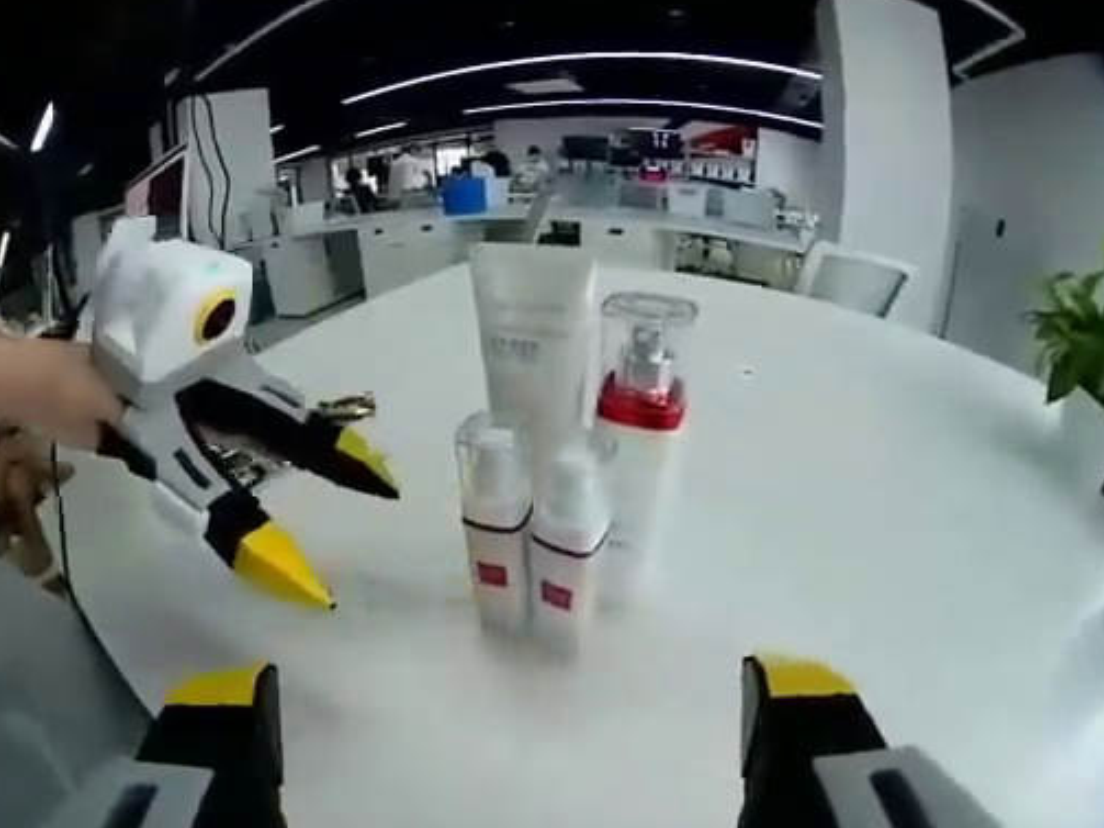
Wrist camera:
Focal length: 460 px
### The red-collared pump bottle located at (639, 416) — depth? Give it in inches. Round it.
7 inches

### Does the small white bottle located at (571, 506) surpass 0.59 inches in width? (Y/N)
Y

